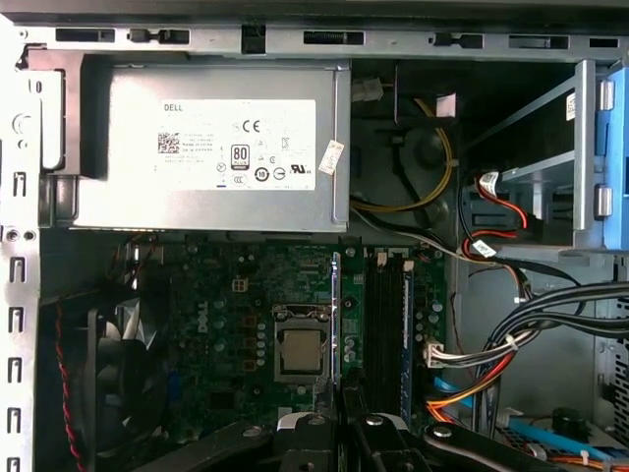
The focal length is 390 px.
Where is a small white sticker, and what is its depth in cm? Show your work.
Pixel: (335, 147)
Edge pixels: (325, 172), (337, 143)
Span in pixels = sqrt((337 - 325)^2 + (172 - 143)^2) = 31 px
Physical span: about 1.5 cm
Distance = focal length * physical span / span in pixels = 390 * 1.5 / 31 = 18.9 cm
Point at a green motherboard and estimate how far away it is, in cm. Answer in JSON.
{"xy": [252, 304], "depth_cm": 32.4}
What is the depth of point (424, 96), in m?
0.186
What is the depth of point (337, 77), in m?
0.181
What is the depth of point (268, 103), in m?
0.182
